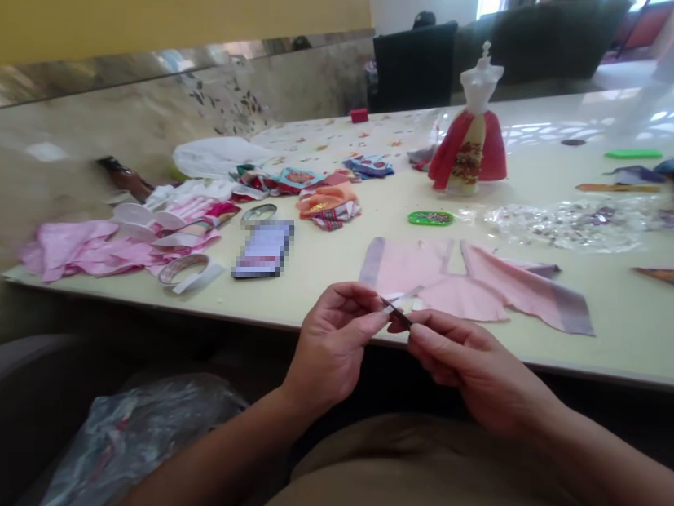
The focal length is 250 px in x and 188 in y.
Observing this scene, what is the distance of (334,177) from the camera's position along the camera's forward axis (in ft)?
1.928

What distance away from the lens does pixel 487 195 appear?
0.466 metres

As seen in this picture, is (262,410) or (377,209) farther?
(377,209)

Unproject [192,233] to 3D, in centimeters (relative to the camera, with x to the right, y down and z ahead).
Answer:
(-27.9, -4.9, 52.6)

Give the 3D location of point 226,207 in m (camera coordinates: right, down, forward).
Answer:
(-0.244, -0.134, 0.600)

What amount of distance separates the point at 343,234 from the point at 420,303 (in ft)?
0.716

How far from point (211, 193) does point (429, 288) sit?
24.52 inches

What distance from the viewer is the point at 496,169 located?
0.447 m

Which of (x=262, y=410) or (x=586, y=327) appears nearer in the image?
(x=262, y=410)

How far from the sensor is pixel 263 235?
482 mm

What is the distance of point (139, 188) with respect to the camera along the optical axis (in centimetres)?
73.1

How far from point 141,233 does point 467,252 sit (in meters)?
0.633

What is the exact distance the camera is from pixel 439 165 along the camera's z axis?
0.451 meters

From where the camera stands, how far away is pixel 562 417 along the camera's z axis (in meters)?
0.151

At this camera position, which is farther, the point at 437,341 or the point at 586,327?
the point at 586,327

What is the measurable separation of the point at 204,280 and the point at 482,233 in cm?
45.8

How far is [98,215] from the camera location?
2.310 feet

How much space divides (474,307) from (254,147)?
38.16 inches

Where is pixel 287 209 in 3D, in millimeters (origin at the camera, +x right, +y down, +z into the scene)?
(-104, -125, 567)

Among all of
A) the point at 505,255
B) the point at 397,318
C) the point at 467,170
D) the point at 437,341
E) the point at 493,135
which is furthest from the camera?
the point at 467,170

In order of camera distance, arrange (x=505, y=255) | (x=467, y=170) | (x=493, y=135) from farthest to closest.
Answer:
1. (x=467, y=170)
2. (x=493, y=135)
3. (x=505, y=255)

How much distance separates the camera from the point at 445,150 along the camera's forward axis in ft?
1.421

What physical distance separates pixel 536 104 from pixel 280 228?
148.9 centimetres
